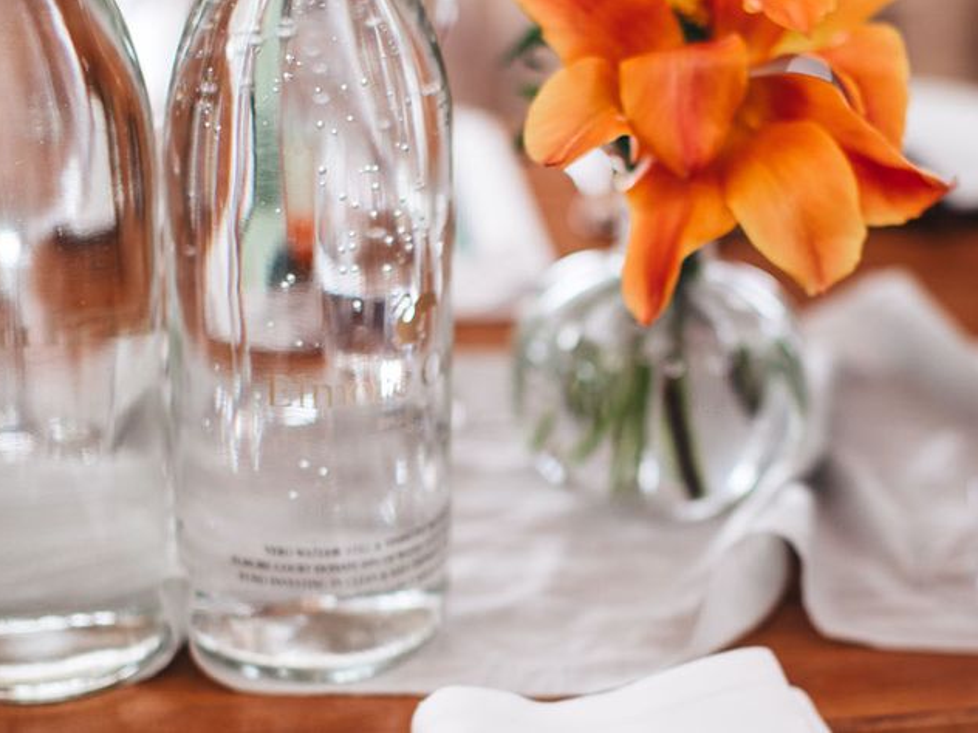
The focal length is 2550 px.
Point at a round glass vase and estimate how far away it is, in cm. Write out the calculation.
Position in the image: (661, 384)
Opposite edges: (516, 368), (807, 402)
Apparent size = √((807 - 516)² + (402 - 368)²) = 293 px
Physical size ≈ 11.0 cm
Distance = focal length · physical size / apparent size = 2550 · 11.0 / 293 = 95.7 cm
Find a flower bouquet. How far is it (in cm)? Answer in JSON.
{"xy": [726, 107], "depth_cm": 79.5}
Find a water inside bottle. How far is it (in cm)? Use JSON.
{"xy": [311, 303], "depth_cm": 80.7}
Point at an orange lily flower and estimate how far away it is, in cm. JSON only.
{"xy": [743, 62], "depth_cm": 79.5}
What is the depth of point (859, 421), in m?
1.035
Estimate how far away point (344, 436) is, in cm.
82.0
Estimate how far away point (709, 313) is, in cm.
96.2
